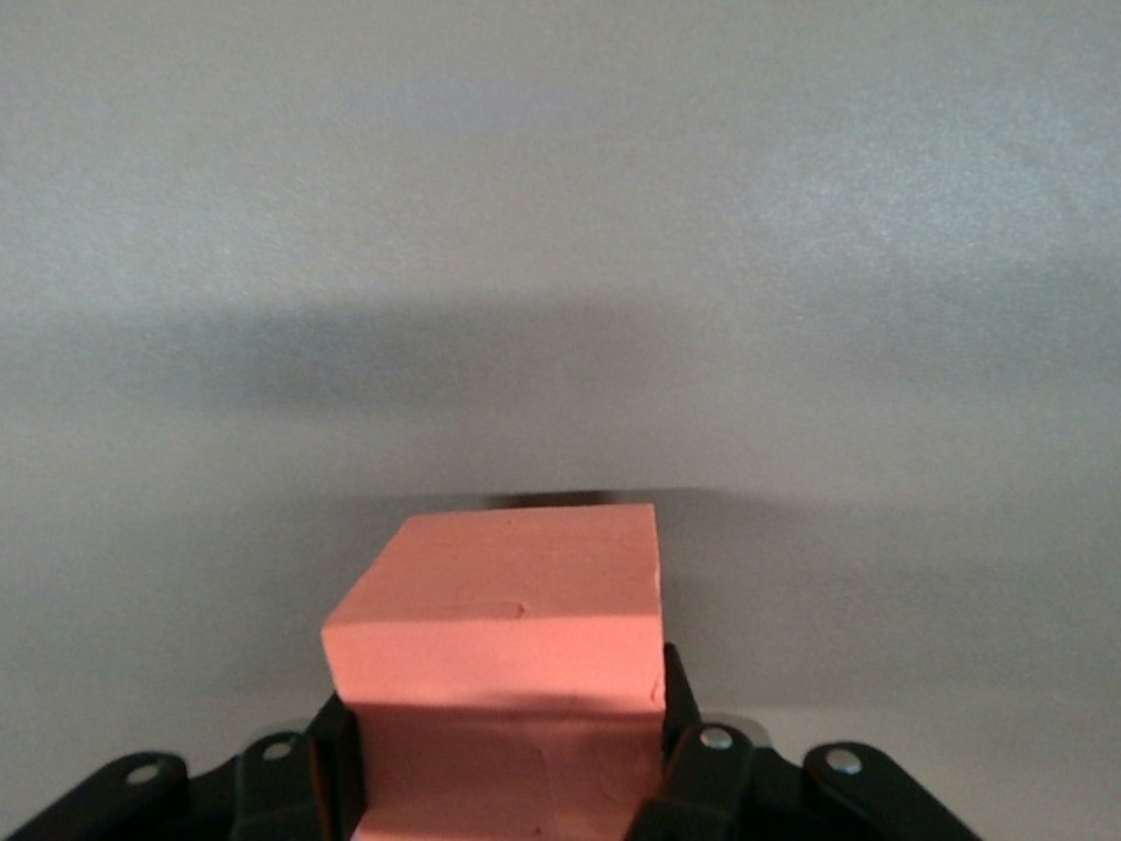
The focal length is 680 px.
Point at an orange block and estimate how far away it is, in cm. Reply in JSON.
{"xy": [493, 647], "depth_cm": 12.0}
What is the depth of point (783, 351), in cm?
17.9
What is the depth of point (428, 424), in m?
0.195
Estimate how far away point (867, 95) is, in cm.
16.4
